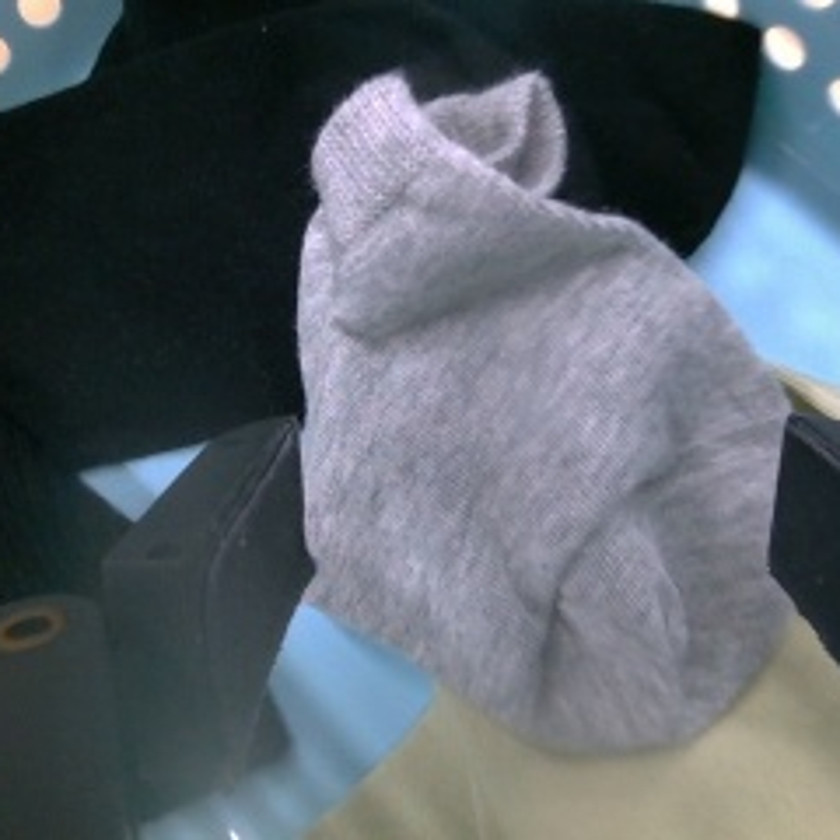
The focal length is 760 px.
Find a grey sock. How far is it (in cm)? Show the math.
Pixel: (547, 411)
Endpoints: (535, 78), (551, 743)
Size in pixels = √((551 − 535)² + (743 − 78)²) = 665 px
True size ≈ 10.4 cm
Depth = focal length × true size ÷ size in pixels = 760 × 10.4 ÷ 665 = 11.9 cm
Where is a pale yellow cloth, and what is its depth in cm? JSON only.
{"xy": [789, 775], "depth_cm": 12.5}
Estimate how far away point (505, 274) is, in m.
0.110
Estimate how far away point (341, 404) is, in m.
0.120
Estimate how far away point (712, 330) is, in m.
0.115
